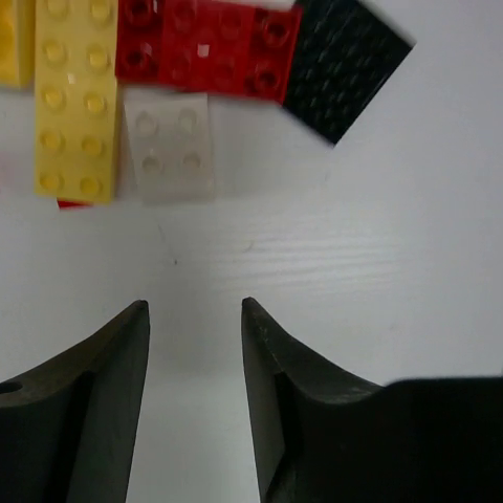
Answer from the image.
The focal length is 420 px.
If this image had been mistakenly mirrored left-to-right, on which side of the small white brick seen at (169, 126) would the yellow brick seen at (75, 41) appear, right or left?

right

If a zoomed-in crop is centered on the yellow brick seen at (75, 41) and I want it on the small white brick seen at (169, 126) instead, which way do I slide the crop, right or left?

right

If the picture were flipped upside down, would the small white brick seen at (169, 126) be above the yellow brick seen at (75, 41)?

yes

